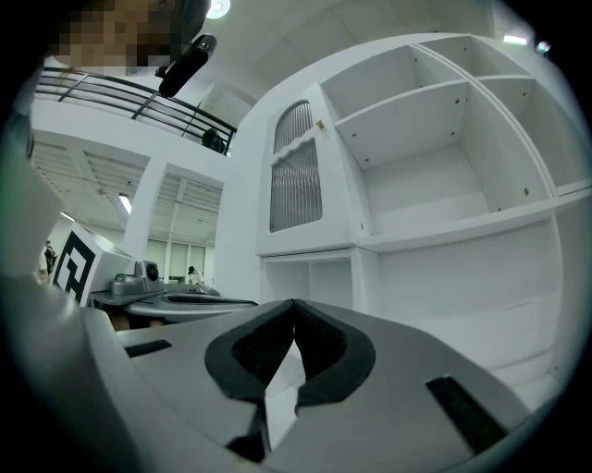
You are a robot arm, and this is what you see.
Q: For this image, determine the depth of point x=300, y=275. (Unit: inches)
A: Its depth is about 19.9 inches.
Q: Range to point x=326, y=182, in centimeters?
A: 28.6 centimeters from the camera.
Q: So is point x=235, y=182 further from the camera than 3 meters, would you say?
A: no
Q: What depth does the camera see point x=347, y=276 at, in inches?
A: Approximately 17.6 inches.
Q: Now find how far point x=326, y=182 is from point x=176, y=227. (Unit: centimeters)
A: Roughly 509.3 centimeters in a straight line.
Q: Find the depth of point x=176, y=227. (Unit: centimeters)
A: Roughly 361.7 centimeters.
